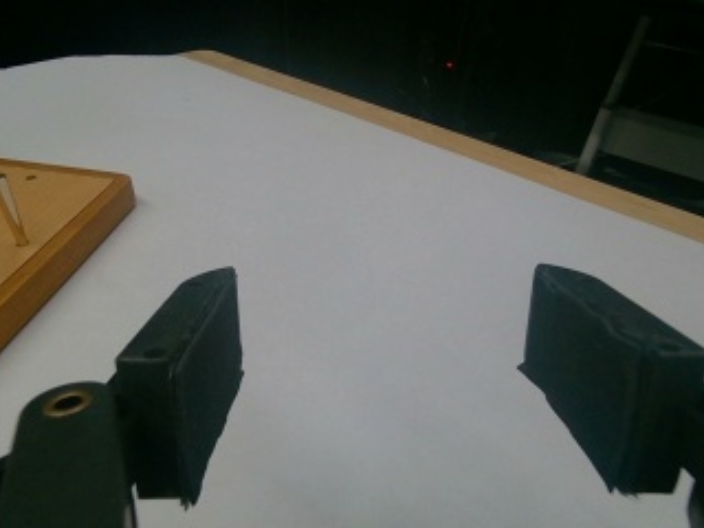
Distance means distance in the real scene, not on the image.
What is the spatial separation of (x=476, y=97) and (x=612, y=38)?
48.3 centimetres

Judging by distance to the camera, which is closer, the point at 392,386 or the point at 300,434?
the point at 300,434

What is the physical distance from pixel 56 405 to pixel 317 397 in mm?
162

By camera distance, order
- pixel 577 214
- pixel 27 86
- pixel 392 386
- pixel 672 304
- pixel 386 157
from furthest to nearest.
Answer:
pixel 27 86 → pixel 386 157 → pixel 577 214 → pixel 672 304 → pixel 392 386

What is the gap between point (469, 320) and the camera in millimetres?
267

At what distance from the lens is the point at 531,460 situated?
201 mm

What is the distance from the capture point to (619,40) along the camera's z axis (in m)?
1.595

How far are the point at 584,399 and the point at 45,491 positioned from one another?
0.077 metres

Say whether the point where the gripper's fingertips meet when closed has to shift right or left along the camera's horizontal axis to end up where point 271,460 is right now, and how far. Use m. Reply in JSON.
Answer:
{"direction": "left", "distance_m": 0.039}

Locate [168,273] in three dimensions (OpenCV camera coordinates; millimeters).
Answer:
(-106, 6, 273)

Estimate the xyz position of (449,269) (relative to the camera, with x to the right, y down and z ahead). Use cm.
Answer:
(6.1, 0.3, 30.2)

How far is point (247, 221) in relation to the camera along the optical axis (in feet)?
1.064

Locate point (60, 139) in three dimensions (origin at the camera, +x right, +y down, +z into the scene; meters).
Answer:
(-0.244, -0.104, 0.394)

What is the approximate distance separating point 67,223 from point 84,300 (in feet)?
0.170

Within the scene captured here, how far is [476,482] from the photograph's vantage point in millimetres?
191

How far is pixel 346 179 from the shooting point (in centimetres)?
38.5

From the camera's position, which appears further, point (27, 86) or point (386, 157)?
point (27, 86)

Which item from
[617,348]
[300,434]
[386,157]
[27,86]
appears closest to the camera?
[617,348]

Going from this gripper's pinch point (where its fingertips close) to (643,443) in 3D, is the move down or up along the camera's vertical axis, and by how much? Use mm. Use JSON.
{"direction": "down", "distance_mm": 19}

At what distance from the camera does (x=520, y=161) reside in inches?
18.03

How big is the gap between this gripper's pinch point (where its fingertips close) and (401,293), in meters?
0.169

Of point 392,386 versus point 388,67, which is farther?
point 388,67

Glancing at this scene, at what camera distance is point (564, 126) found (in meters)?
1.837

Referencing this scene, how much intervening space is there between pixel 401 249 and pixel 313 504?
17.5 cm

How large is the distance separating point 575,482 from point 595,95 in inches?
73.32

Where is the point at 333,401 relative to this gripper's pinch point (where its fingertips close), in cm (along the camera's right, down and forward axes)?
(-1.5, 5.5, 10.3)

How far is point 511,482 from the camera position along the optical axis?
0.633ft
